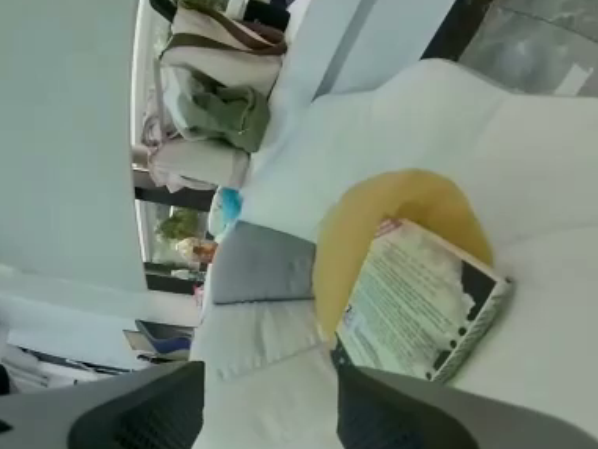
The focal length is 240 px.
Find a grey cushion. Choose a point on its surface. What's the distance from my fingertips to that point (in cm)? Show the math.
Where the fingertips would meet: at (255, 363), depth ≈ 10.7 cm
Grey cushion: at (264, 264), depth ≈ 58.7 cm
Ahead = object depth - fingertip depth = 58.7 - 10.7 = 48.0 cm
Right of the fingertips ≈ -0.6 cm
Down from the fingertips ≈ -2.1 cm
Distance = √(ahead² + right² + down²) = √(48.0² + (-0.6)² + (-2.1)²) = 48.0 cm
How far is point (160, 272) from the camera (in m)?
1.658
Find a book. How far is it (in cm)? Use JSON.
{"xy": [415, 303], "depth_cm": 21.5}
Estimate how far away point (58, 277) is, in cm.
136.3
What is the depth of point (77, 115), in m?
0.593
